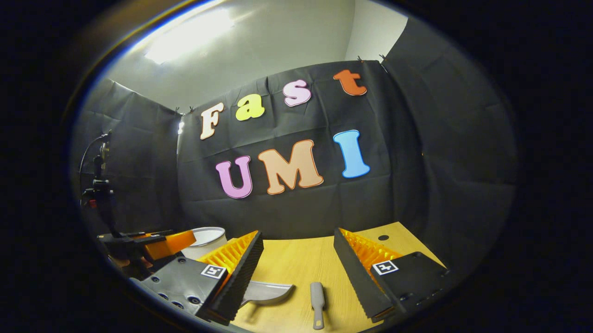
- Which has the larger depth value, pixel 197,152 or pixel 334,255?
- Pixel 197,152.
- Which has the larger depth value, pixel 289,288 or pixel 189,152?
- Pixel 189,152.
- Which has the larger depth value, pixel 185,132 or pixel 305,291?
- Pixel 185,132.
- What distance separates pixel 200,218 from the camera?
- 36.9 inches.
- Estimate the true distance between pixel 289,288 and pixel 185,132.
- 52.7 inches.
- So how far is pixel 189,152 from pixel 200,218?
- 22.5 inches.
